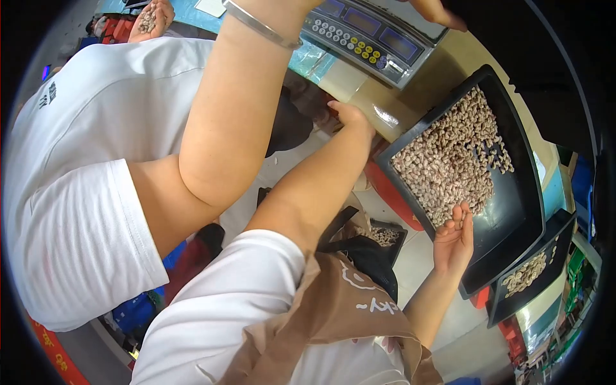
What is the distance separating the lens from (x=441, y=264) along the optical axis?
0.263 meters

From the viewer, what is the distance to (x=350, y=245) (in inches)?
14.99

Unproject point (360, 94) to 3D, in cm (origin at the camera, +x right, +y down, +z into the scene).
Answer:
(10.7, -21.1, 34.4)

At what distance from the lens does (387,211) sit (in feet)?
3.663

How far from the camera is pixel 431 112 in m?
0.249

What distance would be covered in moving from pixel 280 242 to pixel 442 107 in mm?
314

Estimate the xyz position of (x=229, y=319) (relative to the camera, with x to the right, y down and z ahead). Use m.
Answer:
(-0.054, 0.085, 0.114)

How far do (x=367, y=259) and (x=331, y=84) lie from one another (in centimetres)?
36.0

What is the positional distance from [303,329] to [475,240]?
0.484 meters

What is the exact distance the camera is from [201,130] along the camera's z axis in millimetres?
115

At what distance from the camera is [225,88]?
0.093 meters

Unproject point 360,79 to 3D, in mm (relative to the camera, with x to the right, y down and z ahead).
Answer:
(106, -240, 331)

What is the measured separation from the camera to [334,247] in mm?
381

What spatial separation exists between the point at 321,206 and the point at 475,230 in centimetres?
42.7

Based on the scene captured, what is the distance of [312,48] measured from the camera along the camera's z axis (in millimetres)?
326

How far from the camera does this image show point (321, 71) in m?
0.346

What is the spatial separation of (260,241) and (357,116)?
0.274 meters
